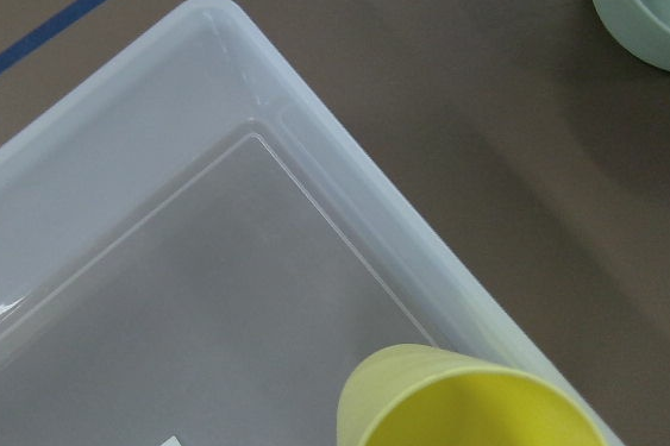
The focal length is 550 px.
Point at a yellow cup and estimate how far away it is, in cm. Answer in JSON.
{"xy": [501, 416], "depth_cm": 21.1}
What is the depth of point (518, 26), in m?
0.276
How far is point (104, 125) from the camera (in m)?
0.201
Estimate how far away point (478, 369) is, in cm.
17.6
